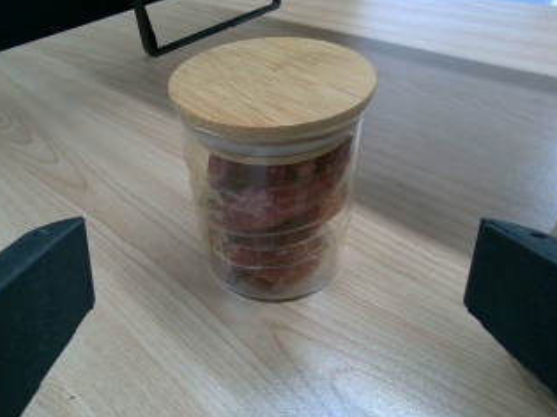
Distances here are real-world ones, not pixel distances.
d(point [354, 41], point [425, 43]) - 6.1 centimeters
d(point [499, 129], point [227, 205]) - 19.3 centimeters
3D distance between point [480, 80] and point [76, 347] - 30.8 centimeters
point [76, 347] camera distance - 14.0 centimeters
